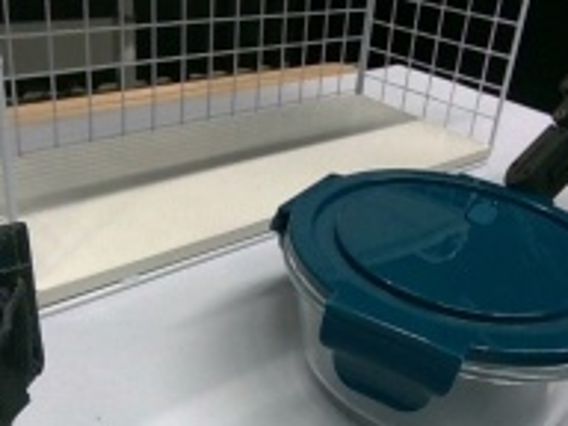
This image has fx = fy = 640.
> Estimate how far the surface at (214, 125) lies from the surface at (386, 276) in the physical scene. A rough figure will do.
approx. 0.31 m
> The surface at (164, 288) is how far from the camera? A rough figure will do.
approx. 0.34 m
> closest to cam between the surface at (214, 125) and the surface at (356, 273)?
the surface at (356, 273)
> What is the depth value of the surface at (42, 158)? A rough figure will do.
approx. 0.43 m
